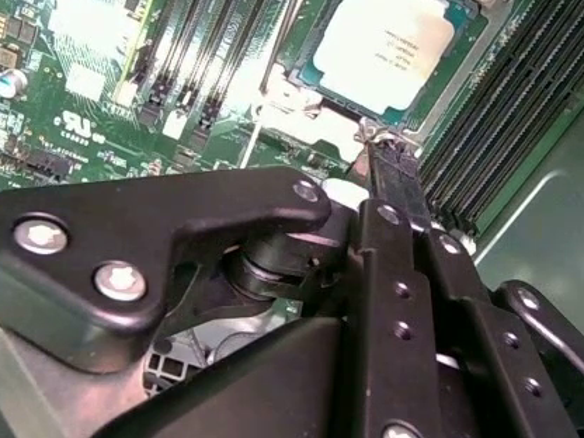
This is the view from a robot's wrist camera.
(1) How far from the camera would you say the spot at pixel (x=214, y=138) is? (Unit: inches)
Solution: The depth is 9.3 in.
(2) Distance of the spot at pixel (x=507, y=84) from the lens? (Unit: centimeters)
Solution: It's 21.8 cm away.
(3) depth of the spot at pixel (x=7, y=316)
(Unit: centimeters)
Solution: Somewhere near 7.0 cm.
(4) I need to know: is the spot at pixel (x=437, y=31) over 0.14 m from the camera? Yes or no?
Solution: Yes.
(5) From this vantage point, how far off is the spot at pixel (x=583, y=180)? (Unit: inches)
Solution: It's roughly 8.4 in from the lens.
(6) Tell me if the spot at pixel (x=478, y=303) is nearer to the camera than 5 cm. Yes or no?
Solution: No.
